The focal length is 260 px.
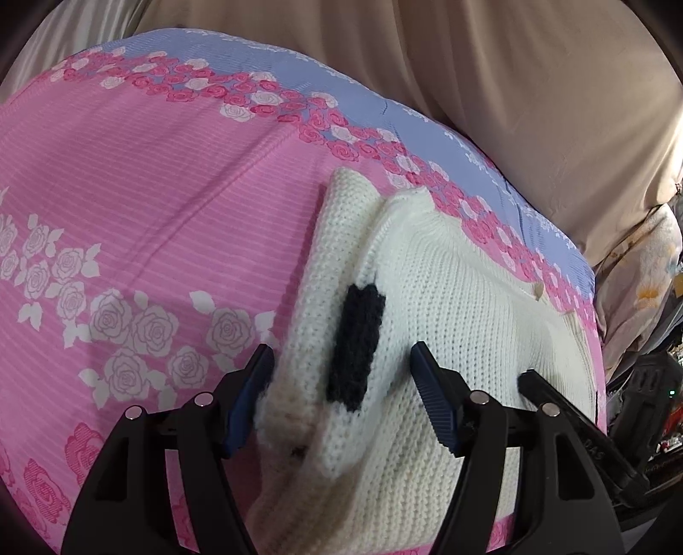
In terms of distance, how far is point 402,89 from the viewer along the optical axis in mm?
437

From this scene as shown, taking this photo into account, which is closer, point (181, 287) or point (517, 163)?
point (181, 287)

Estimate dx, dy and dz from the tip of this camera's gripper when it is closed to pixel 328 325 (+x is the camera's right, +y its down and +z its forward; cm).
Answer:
(-0.5, -1.8, -2.8)

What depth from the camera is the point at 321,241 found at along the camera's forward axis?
0.130 metres

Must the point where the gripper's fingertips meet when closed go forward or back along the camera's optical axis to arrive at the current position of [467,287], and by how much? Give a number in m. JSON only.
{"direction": "forward", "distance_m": 0.026}

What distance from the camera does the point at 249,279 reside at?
0.128 m

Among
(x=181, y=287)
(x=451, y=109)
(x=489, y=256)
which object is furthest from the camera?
(x=451, y=109)

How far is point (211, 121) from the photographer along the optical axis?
0.169 meters

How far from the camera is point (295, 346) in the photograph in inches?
3.75

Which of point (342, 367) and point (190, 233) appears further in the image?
point (190, 233)

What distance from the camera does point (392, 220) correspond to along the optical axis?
14.7 centimetres

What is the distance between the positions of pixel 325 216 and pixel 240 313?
69mm

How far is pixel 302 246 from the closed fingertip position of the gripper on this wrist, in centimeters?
6.5

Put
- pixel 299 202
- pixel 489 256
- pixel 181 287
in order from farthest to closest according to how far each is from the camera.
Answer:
pixel 489 256, pixel 299 202, pixel 181 287

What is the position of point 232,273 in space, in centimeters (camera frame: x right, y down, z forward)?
(-5.5, -0.4, 12.5)

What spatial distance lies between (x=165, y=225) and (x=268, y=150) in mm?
104

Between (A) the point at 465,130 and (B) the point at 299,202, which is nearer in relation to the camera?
(B) the point at 299,202

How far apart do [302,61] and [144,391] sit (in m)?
0.436

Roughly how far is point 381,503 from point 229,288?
12.0cm

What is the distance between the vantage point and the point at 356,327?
9.9 cm

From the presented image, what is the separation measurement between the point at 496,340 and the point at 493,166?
20.77 inches

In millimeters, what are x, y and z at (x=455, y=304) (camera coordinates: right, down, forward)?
(68, 13, 143)

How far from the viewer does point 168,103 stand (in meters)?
0.159

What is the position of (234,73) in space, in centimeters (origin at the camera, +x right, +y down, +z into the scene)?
(-12.7, -25.2, 22.0)

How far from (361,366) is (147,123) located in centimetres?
23.4

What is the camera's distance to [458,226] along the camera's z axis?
0.238 meters

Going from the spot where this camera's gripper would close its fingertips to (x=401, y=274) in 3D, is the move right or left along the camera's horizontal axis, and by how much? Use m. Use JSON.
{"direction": "right", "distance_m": 0.032}
